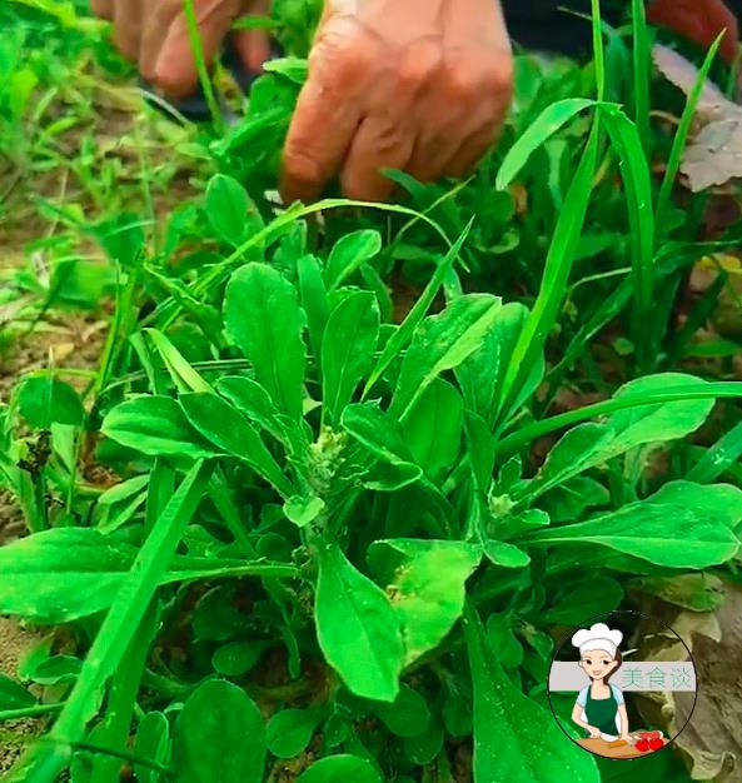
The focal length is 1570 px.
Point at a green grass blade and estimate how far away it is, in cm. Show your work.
Pixel: (552, 275)
Edge pixels: (504, 410), (597, 115)
Size in the image = sqrt((597 - 504)**2 + (410 - 115)**2) = 309 px
Actual size ~ 12.1 cm
Depth = focal length * actual size / size in the image = 1570 * 12.1 / 309 = 61.5 cm
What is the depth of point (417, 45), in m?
0.73
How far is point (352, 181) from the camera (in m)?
0.76
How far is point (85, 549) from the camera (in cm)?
55.9
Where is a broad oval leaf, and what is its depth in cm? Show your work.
Pixel: (623, 430)
Edge pixels: (521, 493), (698, 383)
Size in the image = sqrt((698 - 521)**2 + (493 - 383)**2) = 208 px
Actual size ~ 8.1 cm
Depth = focal length * actual size / size in the image = 1570 * 8.1 / 208 = 61.1 cm
